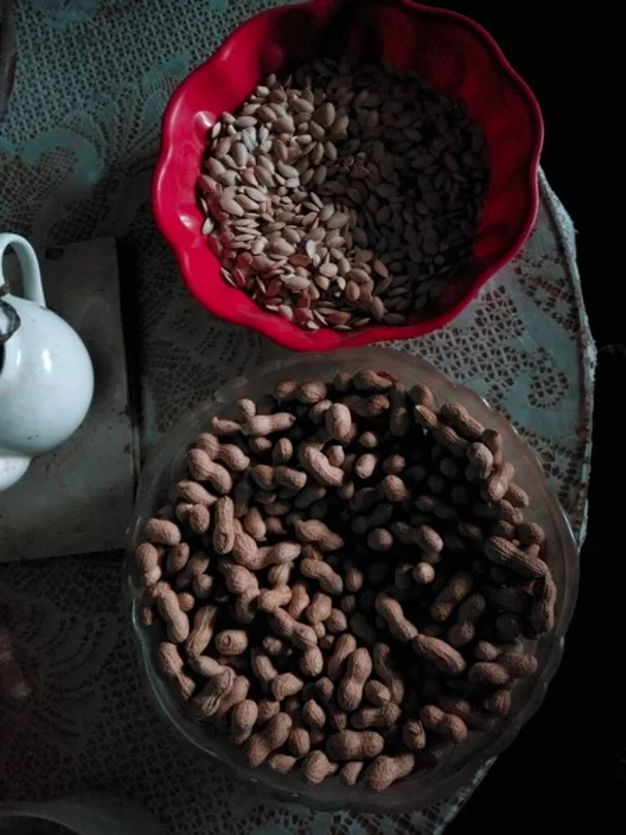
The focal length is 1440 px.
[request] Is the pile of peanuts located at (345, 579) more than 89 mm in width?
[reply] yes
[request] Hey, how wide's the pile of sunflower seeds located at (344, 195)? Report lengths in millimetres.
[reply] 161
